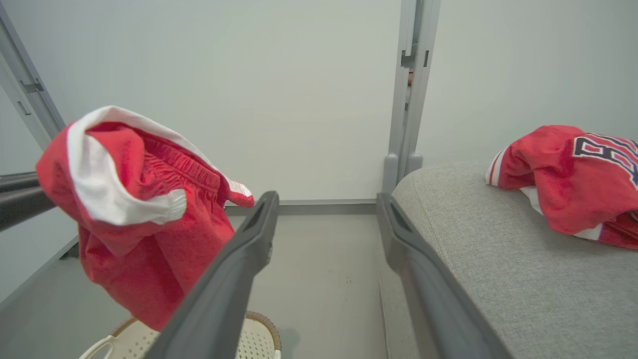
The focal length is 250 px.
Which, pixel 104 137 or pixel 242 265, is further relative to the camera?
pixel 104 137

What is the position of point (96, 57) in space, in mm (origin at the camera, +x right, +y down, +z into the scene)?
(-558, -307, 586)

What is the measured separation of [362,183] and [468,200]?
0.43 m

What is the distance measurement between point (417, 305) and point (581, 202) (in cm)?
25.0

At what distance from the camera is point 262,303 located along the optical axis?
0.58 metres

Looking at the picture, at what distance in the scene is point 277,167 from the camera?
2.402 ft

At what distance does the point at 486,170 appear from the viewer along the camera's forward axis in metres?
0.37

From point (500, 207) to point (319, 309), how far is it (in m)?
0.43

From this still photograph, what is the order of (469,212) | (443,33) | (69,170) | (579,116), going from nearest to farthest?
(69,170), (469,212), (443,33), (579,116)

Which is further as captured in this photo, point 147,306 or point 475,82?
point 475,82

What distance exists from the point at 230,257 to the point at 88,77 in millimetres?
843

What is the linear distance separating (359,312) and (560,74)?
0.74 metres

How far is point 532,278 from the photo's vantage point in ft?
0.71

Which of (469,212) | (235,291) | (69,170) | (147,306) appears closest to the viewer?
(235,291)

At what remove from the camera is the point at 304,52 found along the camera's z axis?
568mm

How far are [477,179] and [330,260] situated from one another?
440 millimetres

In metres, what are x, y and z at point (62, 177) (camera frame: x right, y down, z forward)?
(-0.142, -0.001, 0.129)

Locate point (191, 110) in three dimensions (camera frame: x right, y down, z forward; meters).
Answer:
(-0.344, -0.184, 0.653)

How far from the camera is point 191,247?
0.17m

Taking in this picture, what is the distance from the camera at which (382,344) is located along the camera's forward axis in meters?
0.49

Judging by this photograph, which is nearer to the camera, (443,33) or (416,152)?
(443,33)

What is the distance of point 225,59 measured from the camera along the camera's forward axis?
583mm

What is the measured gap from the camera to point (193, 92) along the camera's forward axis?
62.8 cm
